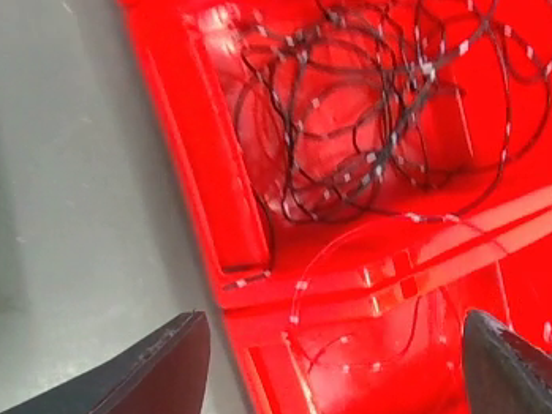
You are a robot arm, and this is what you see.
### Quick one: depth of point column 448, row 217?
0.24 m

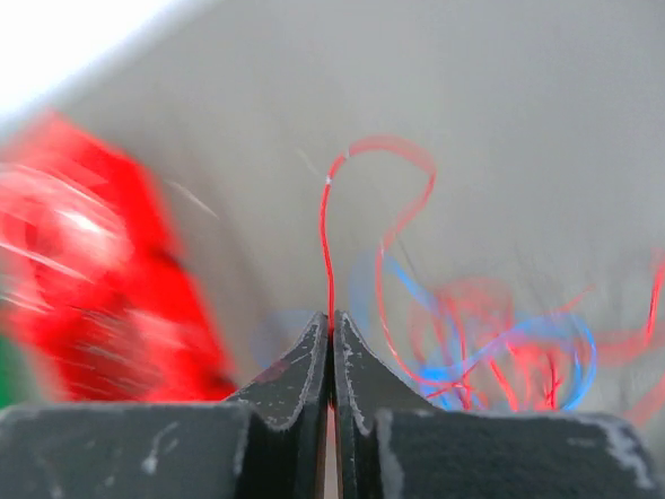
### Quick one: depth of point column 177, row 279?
0.39 m

